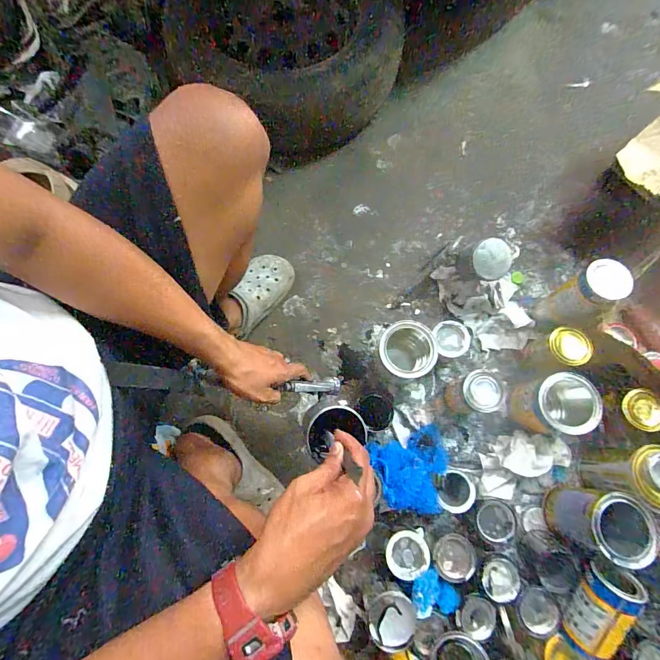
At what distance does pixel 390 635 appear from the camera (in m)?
0.575

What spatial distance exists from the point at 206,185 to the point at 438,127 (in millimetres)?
772

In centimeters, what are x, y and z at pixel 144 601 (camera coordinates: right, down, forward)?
(-18.6, 27.2, 36.9)

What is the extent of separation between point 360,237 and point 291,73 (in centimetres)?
38.4

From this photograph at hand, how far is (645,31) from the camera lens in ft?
3.327

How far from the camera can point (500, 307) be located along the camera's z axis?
0.770m

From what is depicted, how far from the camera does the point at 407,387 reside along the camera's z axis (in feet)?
2.554

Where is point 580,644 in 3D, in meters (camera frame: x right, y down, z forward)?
(0.386, 0.484, 0.566)

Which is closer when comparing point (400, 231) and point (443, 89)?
point (400, 231)

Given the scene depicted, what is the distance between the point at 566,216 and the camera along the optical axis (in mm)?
872

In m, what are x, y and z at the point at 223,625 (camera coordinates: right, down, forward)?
(-0.080, 0.223, 0.278)

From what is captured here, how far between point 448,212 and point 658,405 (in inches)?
22.09

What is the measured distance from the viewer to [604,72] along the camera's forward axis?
99.3cm

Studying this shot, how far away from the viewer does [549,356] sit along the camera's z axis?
767 millimetres

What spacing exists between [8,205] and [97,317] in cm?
13.6

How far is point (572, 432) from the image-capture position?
0.622 meters

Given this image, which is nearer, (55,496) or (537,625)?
(55,496)

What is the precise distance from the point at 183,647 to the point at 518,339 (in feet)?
2.496

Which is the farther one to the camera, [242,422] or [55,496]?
[242,422]

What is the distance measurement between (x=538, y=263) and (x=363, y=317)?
1.400ft

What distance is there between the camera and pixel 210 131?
387mm

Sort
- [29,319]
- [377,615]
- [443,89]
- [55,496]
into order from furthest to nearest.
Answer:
[443,89] > [377,615] > [29,319] > [55,496]

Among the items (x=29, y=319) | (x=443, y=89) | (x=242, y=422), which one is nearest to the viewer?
(x=29, y=319)
